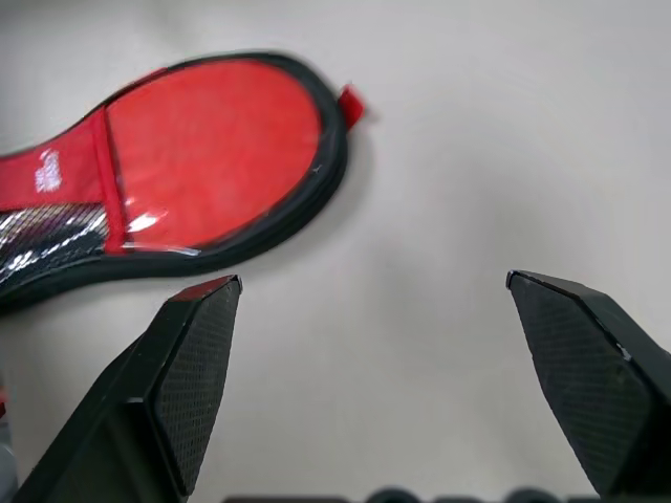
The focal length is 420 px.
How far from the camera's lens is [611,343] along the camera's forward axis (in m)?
0.066

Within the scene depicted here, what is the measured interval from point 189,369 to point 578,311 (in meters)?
0.070

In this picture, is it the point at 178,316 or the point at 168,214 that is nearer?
the point at 178,316

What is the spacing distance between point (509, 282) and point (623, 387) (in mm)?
46

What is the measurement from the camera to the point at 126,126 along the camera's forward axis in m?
0.288

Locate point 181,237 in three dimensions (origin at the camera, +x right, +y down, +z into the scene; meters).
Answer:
(-0.091, -0.008, 0.253)

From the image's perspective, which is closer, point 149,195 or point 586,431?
point 586,431

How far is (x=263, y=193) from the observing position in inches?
10.16

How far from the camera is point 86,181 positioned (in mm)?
268

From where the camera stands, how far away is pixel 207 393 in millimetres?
78

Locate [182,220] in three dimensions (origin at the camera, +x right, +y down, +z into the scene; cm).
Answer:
(-9.2, -1.9, 25.7)

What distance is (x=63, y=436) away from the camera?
5.4 cm

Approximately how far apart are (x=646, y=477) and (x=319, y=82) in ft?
0.909

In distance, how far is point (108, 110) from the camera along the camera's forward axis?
29.3 cm

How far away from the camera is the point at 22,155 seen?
0.281 metres

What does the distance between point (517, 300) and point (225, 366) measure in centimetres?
7.2

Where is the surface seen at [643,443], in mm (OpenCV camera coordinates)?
(46, 29, 60)

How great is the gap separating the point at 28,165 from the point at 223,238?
150 mm

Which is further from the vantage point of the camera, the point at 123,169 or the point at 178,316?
the point at 123,169

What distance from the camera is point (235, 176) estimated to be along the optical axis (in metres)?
0.265
